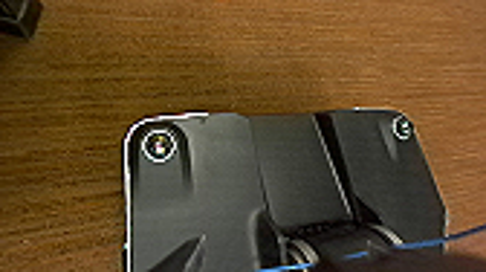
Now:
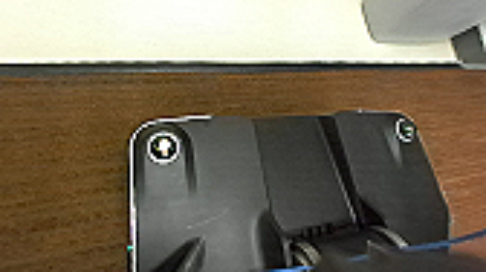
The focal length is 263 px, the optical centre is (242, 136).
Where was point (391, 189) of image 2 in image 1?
[388, 187]
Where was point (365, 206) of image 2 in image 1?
[362, 205]
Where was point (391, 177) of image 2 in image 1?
[388, 176]
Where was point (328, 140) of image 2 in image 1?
[325, 138]
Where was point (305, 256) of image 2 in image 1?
[301, 255]
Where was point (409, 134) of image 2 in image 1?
[406, 131]
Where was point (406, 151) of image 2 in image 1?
[403, 149]
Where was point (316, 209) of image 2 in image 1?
[313, 208]
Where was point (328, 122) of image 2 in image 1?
[325, 121]
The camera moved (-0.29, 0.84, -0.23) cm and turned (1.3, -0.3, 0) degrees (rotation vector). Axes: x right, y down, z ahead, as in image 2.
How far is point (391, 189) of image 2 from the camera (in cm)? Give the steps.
Match in image 1: (388, 187)
Lens distortion: small
Without the rotation = (388, 187) rotated by (-1.3, 0.3, 0) degrees = (390, 193)
Disparity in y = 193 - 189 = 4 px, too small to triangulate
Estimated depth ≈ 55.7 cm
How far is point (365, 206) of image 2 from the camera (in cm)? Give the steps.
Match in image 1: (362, 205)
Lens distortion: small
Without the rotation = (362, 205) rotated by (-1.3, 0.3, 0) degrees = (364, 212)
Disparity in y = 212 - 206 = 6 px, too small to triangulate
Estimated depth ≈ 52.2 cm
